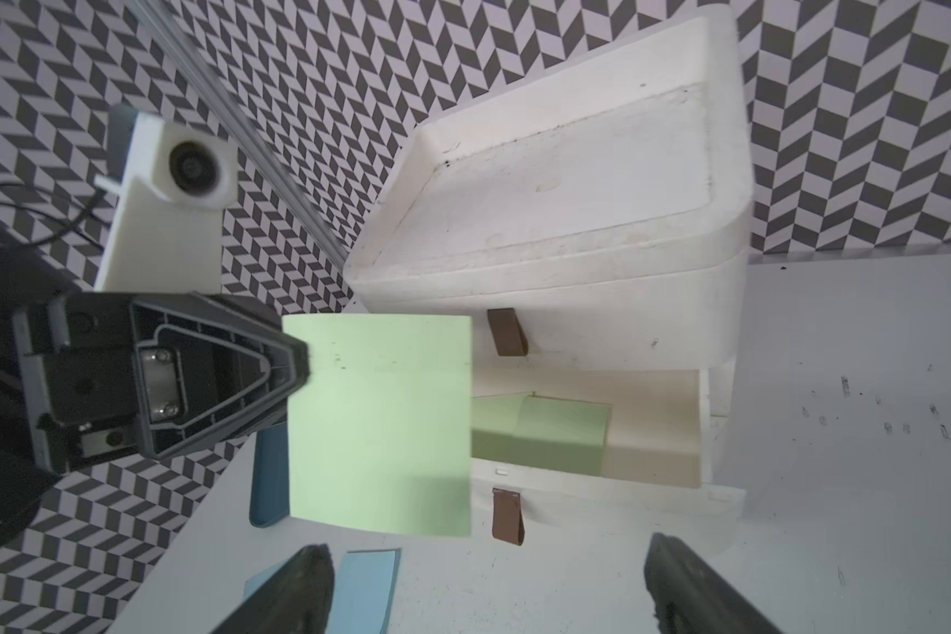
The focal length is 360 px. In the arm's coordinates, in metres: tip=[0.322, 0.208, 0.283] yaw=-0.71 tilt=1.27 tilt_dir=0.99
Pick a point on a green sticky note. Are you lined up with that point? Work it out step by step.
Green sticky note: pixel (381, 407)
Spot straight below the gripper: below the image
Gap right in the image ~ -0.034 m
Gap up in the image ~ 0.050 m
Image right, in the arm's axes = (cos(yaw), sin(yaw)) = (cos(-0.71), sin(-0.71)) = (0.758, -0.652)
Image up, in the arm's axes = (-sin(yaw), cos(yaw)) = (0.652, 0.758)
Move = gap right * image right + gap up * image up = -0.034 * (0.758, -0.652) + 0.050 * (0.652, 0.758) = (0.007, 0.060) m
Target = tip + move = (0.322, 0.208) + (0.007, 0.060) = (0.329, 0.268) m
Length of the move = sqrt(0.007**2 + 0.060**2) = 0.060 m
Lined up (within 0.02 m)? 0.060 >= 0.02, so no
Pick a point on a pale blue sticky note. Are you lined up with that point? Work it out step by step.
Pale blue sticky note: pixel (363, 594)
Spot straight below the gripper: below the image
Gap right in the image ~ -0.227 m
Gap up in the image ~ 0.062 m
Image right, in the arm's axes = (cos(yaw), sin(yaw)) = (cos(-0.71), sin(-0.71)) = (0.758, -0.652)
Image up, in the arm's axes = (-sin(yaw), cos(yaw)) = (0.652, 0.758)
Move = gap right * image right + gap up * image up = -0.227 * (0.758, -0.652) + 0.062 * (0.652, 0.758) = (-0.132, 0.195) m
Target = tip + move = (0.322, 0.208) + (-0.132, 0.195) = (0.190, 0.403) m
Length of the move = sqrt((-0.132)**2 + 0.195**2) = 0.235 m
Lined up (within 0.02 m)? 0.235 >= 0.02, so no
